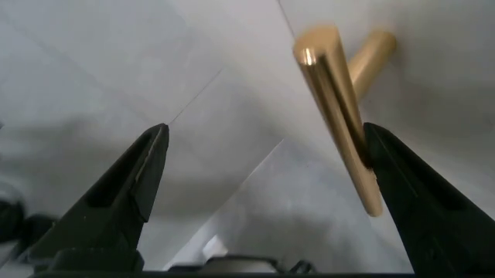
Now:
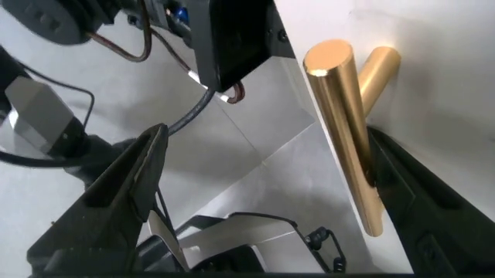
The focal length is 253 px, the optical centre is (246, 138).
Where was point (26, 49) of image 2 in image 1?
out of view
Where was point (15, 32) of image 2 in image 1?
out of view
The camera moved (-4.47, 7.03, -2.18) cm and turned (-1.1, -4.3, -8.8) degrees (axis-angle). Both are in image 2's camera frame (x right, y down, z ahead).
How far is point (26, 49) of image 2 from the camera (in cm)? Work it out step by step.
Match in image 1: out of view, so can't triangulate
Depth ≈ 55.1 cm
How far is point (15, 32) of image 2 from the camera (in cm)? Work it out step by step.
Match in image 1: out of view, so can't triangulate
Depth ≈ 53.0 cm
